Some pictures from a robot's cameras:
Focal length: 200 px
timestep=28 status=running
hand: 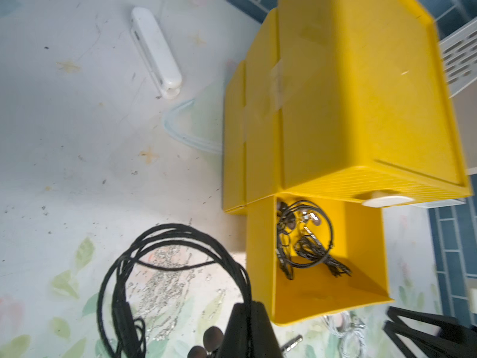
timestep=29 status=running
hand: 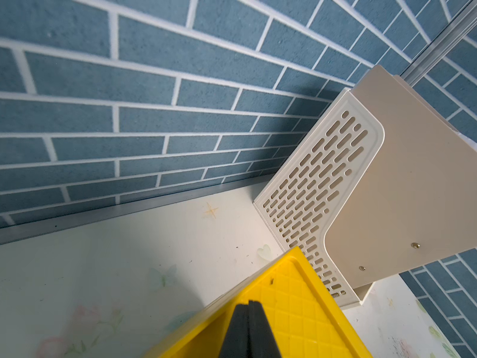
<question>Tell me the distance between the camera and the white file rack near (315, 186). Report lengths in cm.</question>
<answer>34.0</answer>
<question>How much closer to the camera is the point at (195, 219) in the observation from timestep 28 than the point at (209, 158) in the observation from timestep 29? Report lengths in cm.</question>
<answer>9.1</answer>
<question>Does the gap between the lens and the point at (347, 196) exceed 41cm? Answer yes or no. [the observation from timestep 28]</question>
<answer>No</answer>
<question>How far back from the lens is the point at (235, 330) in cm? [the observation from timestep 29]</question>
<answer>7.0</answer>
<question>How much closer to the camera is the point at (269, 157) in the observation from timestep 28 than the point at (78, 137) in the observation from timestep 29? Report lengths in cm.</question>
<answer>3.2</answer>
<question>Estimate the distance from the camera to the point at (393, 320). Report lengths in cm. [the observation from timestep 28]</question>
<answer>27.8</answer>
